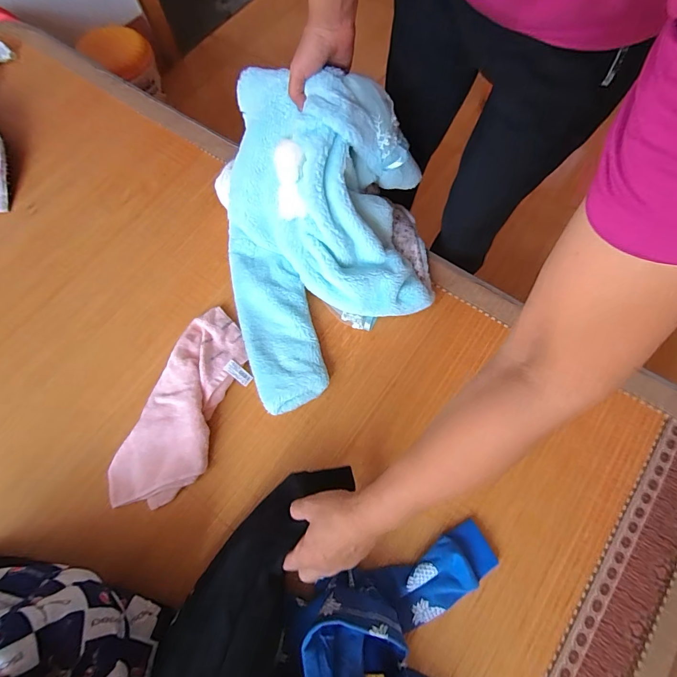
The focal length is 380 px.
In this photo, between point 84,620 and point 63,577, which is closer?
point 84,620

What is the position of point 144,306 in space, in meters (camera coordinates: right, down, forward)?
(-0.367, -0.060, 0.718)

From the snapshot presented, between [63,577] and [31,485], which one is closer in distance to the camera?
[63,577]

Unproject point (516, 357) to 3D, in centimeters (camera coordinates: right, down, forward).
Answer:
(13.7, 1.4, 29.2)

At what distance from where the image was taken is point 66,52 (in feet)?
3.095

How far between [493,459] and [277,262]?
1.677 feet

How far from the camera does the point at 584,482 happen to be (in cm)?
57.4

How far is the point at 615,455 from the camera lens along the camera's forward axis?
23.04 inches

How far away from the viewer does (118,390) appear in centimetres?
66.3

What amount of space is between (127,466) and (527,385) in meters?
0.589

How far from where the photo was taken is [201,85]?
1584 millimetres

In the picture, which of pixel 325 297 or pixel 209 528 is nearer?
pixel 209 528

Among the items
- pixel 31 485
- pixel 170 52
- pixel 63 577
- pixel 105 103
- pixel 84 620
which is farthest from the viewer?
pixel 170 52

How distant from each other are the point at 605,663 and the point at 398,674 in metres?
0.271

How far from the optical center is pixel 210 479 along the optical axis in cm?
60.4

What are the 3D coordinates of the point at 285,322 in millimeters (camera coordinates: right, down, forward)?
(-91, -28, 657)

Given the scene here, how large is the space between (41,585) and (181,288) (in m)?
0.481

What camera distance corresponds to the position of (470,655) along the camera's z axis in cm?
51.1

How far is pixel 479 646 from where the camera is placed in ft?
1.682

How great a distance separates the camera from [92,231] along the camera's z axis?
0.791 m

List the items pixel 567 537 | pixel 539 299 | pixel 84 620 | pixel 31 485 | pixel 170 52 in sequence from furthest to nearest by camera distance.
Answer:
1. pixel 170 52
2. pixel 31 485
3. pixel 567 537
4. pixel 84 620
5. pixel 539 299

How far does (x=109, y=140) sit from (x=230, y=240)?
440mm

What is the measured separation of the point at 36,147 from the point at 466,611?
4.001 ft
